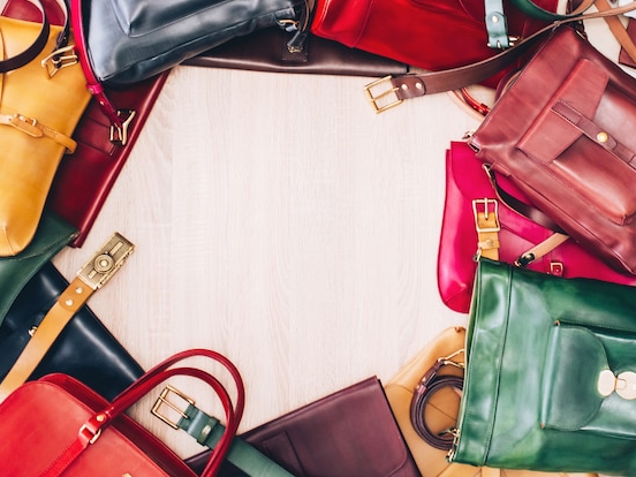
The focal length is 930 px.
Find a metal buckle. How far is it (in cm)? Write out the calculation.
Pixel: (106, 262)
Edges: (85, 282), (127, 240)
Apparent span = sqrt((127 - 85)**2 + (282 - 240)**2) = 59 px
Physical span ~ 8.6 cm
Depth = focal length * physical span / apparent span = 930 * 8.6 / 59 = 135.6 cm
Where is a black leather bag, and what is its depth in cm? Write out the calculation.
Pixel: (295, 60)
Edges: (182, 62), (408, 67)
Apparent span = sqrt((408 - 182)**2 + (67 - 62)**2) = 226 px
Physical span ~ 34.2 cm
Depth = focal length * physical span / apparent span = 930 * 34.2 / 226 = 140.7 cm
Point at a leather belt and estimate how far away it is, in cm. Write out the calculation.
Pixel: (426, 394)
Edges: (426, 441), (441, 357)
Apparent span = sqrt((441 - 426)**2 + (441 - 357)**2) = 85 px
Physical span ~ 12.2 cm
Depth = focal length * physical span / apparent span = 930 * 12.2 / 85 = 133.5 cm
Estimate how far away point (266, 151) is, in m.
1.40
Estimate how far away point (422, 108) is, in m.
1.42
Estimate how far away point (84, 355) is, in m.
1.32
